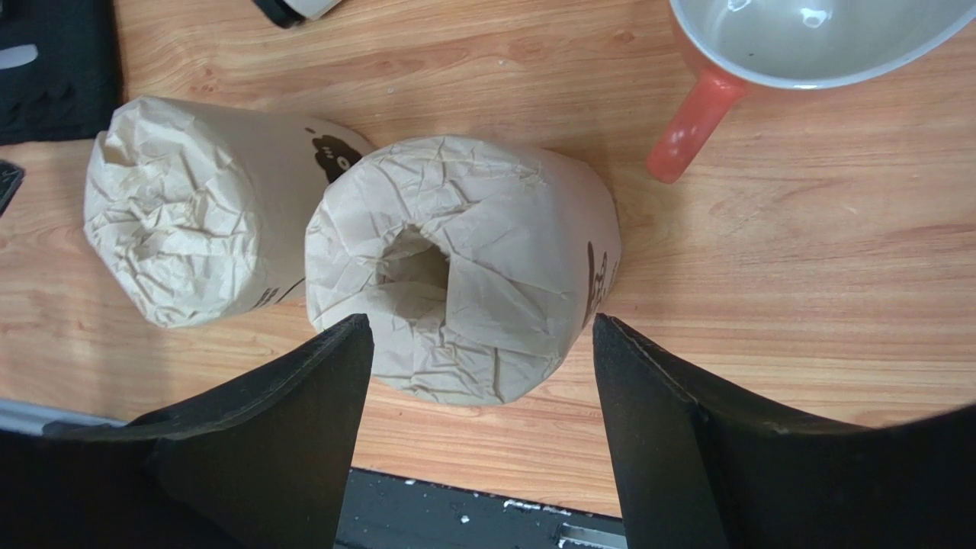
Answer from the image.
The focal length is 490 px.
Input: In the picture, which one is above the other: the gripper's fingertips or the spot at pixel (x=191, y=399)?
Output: the gripper's fingertips
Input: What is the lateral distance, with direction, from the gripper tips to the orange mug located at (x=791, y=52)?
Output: right: 13 cm
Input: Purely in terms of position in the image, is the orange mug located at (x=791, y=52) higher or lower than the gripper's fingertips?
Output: higher
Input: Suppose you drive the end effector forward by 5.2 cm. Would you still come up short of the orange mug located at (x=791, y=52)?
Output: yes
